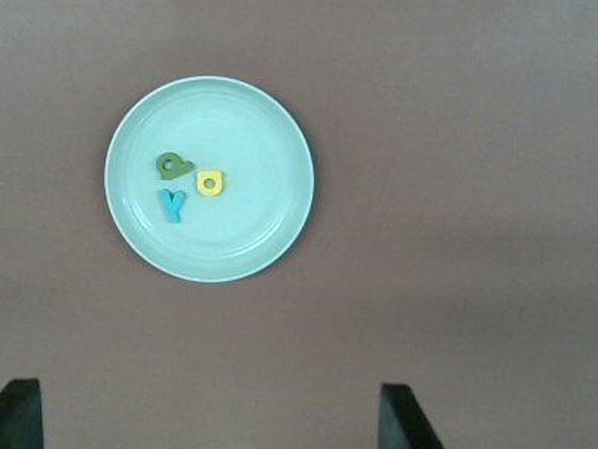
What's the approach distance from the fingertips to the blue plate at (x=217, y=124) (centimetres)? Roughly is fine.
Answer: 41 centimetres
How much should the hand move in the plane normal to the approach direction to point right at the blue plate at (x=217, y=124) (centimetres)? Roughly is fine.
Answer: 2 centimetres left; 7 centimetres up
